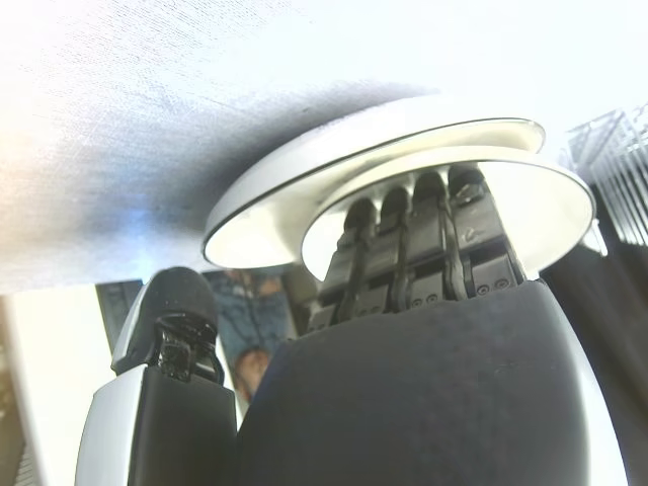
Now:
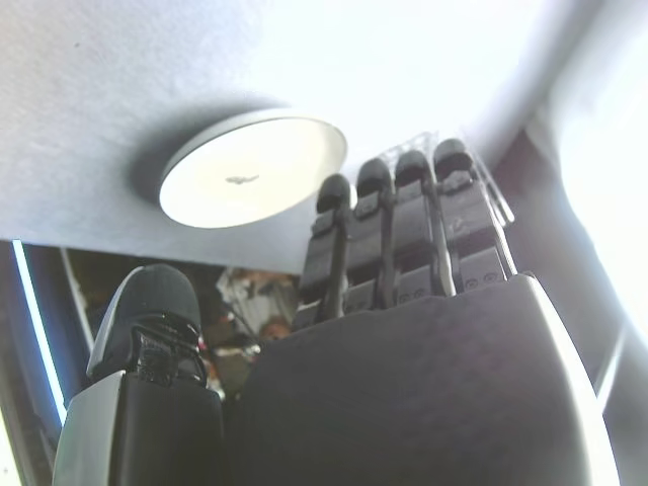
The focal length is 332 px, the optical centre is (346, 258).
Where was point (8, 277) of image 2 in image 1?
hidden
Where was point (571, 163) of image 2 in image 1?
out of view
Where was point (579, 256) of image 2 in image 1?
out of view
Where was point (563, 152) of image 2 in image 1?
out of view
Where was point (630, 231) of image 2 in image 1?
out of view
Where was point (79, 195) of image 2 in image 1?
[126, 246]
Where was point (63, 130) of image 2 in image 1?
[31, 194]
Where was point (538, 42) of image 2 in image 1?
out of view
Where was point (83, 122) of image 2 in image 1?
[54, 179]
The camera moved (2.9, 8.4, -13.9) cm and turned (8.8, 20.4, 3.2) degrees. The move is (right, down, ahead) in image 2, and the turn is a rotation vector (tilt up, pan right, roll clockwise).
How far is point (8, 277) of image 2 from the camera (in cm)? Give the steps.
In image 1: hidden, so can't triangulate
Depth by eye ~ 50.9 cm
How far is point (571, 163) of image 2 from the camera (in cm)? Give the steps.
In image 1: out of view, so can't triangulate
Depth by eye ~ 56.0 cm
